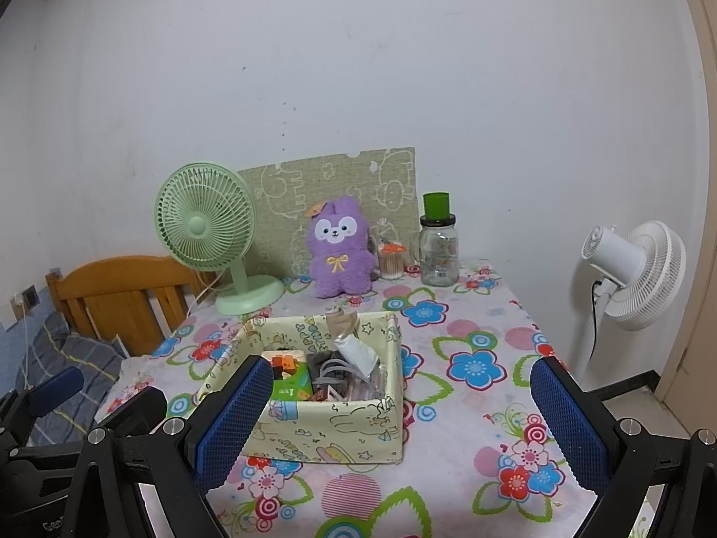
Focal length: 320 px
Input: Measure the straight-line distance from the purple plush rabbit near <342, 266> to the white fan near <644, 266>. Measure in centimetres. No need to be exact.
Output: 71
Input: distance from camera to the white fan near <644, 266> (centimetres)? No need to be exact.
Output: 60
Input: Camera distance of the box near <339, 433> (centimetres)? No need to be exact.
Output: 26
